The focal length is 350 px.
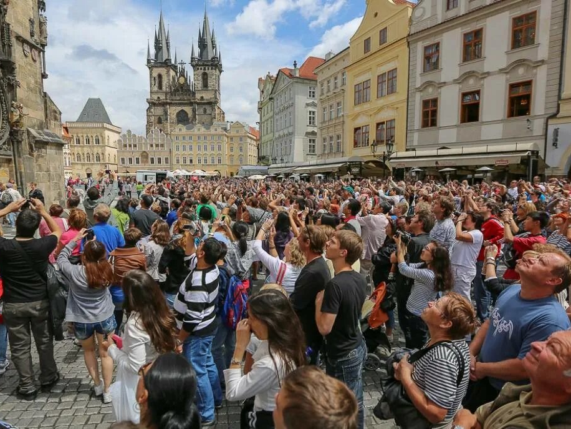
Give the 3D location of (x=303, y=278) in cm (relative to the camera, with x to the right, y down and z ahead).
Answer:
(16, 57, 311)

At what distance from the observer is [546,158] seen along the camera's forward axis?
18342mm

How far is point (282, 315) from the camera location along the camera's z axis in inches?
85.9

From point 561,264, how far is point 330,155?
33770mm

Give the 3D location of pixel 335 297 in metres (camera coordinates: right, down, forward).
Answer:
(0.39, 0.65, 2.73)

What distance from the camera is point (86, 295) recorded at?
12.4 feet

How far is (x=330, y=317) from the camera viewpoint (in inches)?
107

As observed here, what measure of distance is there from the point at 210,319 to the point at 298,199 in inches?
209

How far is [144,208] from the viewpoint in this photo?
7.65 meters

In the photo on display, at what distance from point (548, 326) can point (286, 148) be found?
1938 inches

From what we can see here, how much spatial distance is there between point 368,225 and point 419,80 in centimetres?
2182

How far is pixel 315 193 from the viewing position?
44.8ft

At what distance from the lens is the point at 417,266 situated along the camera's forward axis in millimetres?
4032

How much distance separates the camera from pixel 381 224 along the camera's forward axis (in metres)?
6.70

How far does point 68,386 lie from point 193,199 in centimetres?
639

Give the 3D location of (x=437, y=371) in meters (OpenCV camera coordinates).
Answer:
(0.94, 0.97, 2.15)

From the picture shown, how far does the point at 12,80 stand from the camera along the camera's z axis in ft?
40.7

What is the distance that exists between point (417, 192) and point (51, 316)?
11.2 m

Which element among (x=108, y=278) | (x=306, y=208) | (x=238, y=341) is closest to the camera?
(x=238, y=341)

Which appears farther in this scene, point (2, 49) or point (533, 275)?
point (2, 49)

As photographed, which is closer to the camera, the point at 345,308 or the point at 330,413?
the point at 330,413

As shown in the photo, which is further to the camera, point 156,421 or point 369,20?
point 369,20

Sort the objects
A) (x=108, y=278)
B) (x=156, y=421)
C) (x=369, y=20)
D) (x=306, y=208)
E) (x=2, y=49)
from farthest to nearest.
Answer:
(x=369, y=20), (x=2, y=49), (x=306, y=208), (x=108, y=278), (x=156, y=421)
